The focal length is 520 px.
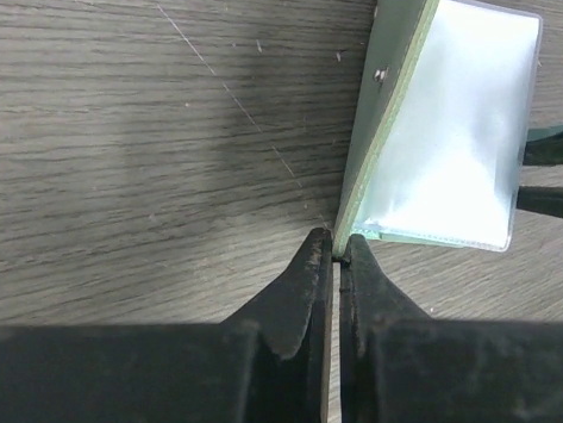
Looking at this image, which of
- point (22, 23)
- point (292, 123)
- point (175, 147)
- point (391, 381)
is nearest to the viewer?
point (391, 381)

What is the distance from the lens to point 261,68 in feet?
0.57

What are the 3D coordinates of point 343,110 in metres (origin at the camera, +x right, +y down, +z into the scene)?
(0.024, -0.039, 0.196)

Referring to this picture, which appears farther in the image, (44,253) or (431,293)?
(431,293)

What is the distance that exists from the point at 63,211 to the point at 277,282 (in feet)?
0.24

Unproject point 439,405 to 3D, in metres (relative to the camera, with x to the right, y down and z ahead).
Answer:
(0.010, 0.012, 0.030)

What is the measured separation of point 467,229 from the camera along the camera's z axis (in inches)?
7.23

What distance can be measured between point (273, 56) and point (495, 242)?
10.6cm

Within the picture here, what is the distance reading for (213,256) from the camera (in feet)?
0.57

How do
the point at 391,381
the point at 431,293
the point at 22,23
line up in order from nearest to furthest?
the point at 391,381
the point at 22,23
the point at 431,293

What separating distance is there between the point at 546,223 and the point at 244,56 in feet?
0.71

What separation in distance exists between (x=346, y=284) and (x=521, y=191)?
0.12 metres

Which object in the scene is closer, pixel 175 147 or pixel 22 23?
pixel 22 23

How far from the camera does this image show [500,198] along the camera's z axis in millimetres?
185

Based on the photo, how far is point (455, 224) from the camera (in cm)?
18.3

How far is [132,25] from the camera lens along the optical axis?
15.0cm

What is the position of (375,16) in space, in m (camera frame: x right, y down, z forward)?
(0.036, -0.075, 0.191)

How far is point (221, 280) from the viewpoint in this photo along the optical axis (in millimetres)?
176

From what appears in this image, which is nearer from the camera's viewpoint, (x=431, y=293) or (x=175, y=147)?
(x=175, y=147)

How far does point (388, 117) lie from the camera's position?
133mm

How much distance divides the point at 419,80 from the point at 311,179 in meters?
0.05

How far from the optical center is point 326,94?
0.19 m

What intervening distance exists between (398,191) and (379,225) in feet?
0.05
